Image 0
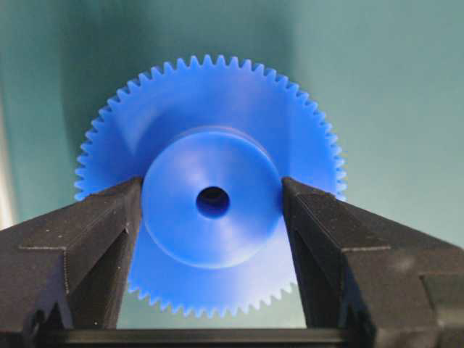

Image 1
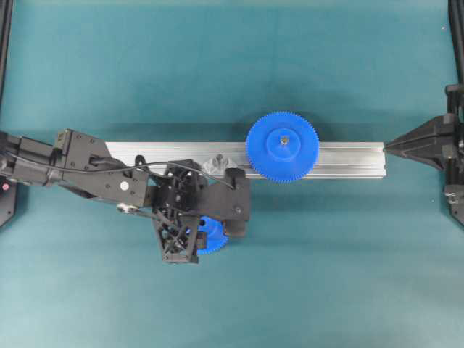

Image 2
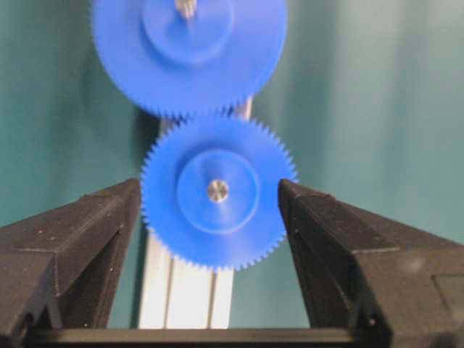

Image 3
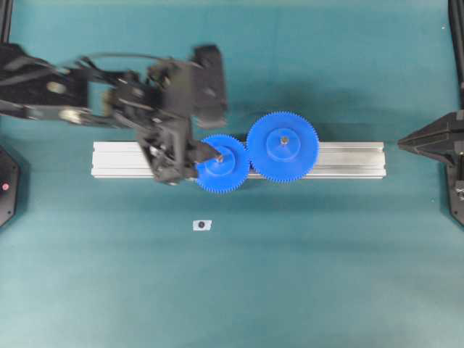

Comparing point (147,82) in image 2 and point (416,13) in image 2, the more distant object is point (416,13) in image 2.
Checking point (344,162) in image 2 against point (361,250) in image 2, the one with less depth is point (361,250) in image 2.
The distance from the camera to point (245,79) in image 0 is 16.2 cm.
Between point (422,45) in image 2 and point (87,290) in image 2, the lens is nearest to point (87,290) in image 2.
